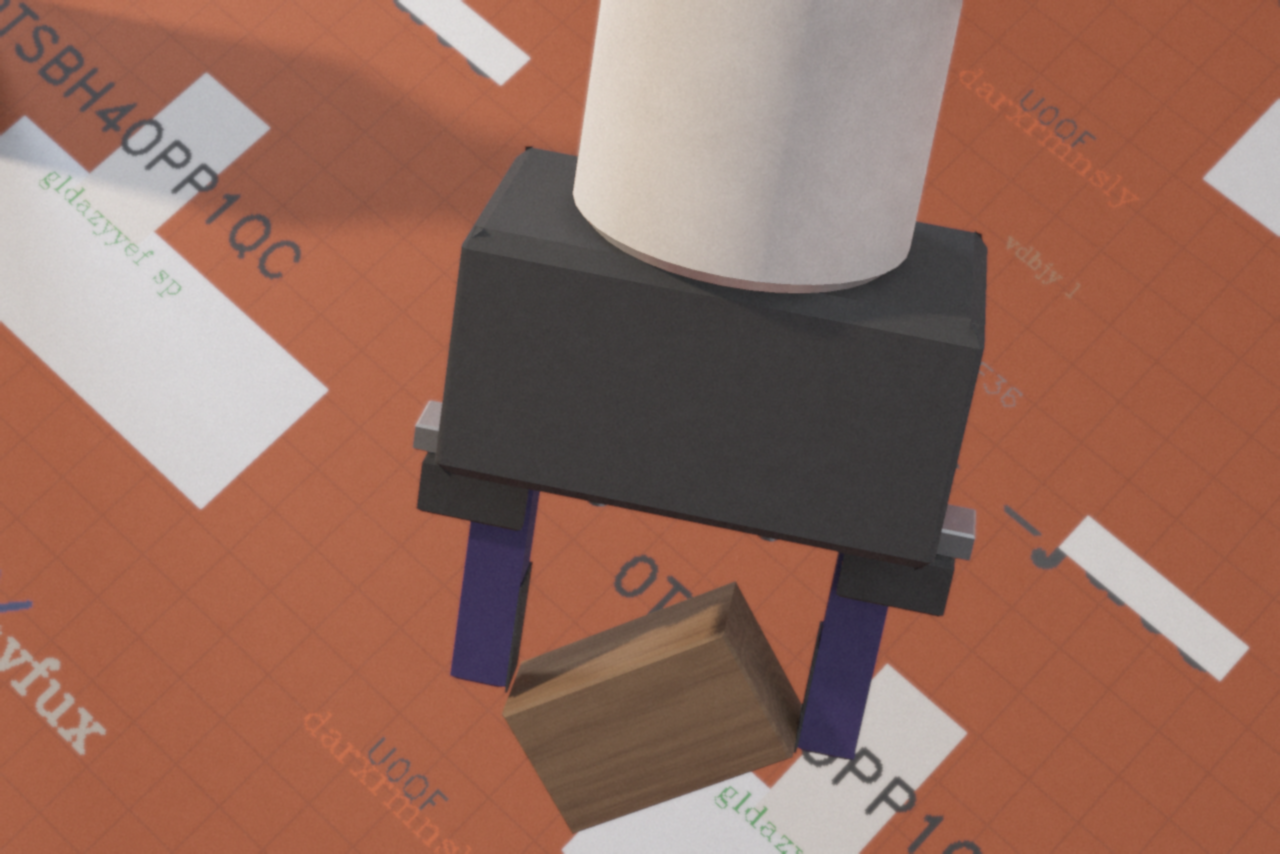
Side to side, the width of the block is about 3.8 centimeters.
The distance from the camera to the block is 48.0 centimeters.
